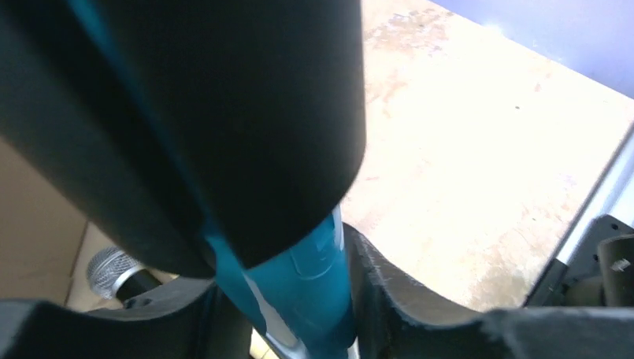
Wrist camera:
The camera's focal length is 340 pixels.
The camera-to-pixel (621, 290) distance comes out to 20.3 centimetres.
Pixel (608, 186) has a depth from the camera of 34.7 centimetres.
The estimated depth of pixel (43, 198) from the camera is 31.7 centimetres.
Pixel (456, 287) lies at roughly 32.2 centimetres from the camera.
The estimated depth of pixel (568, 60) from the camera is 43.1 centimetres.
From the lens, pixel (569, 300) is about 29.0 centimetres away.
